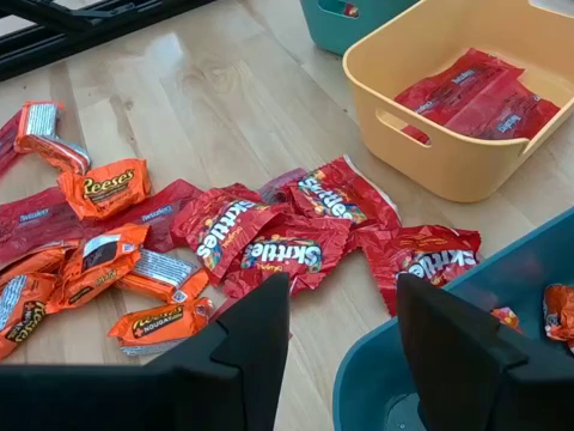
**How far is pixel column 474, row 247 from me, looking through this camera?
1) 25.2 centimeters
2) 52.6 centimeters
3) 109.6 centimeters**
1

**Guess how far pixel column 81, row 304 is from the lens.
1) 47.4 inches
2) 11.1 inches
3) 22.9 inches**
2

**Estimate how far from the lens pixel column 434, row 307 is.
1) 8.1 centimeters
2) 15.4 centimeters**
1

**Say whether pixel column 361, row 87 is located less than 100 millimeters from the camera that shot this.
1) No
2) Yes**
1

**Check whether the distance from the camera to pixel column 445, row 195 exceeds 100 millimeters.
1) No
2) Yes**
2

